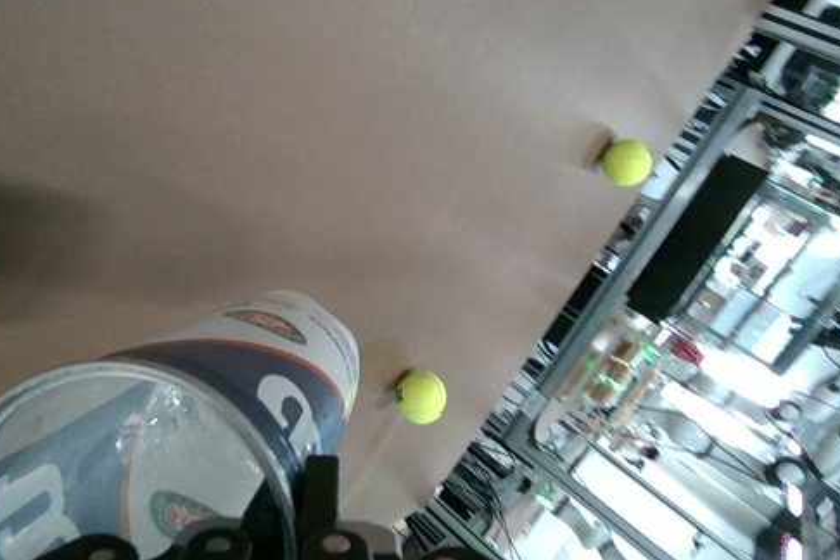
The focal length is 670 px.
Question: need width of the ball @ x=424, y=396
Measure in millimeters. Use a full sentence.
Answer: To grasp the ball @ x=424, y=396, the gripper must open about 63mm.

